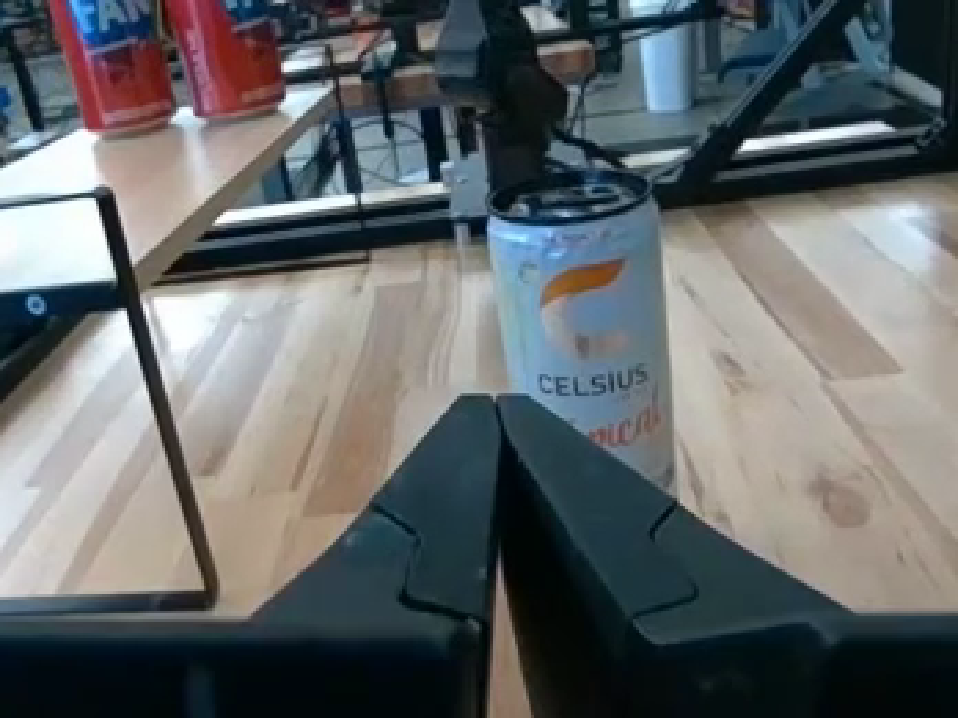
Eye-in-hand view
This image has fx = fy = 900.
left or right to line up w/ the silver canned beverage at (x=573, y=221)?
right
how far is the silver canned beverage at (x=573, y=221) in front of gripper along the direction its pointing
~0.173 metres
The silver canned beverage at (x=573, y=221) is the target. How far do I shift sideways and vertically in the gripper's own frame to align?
right: 0.038 metres; down: 0.022 metres
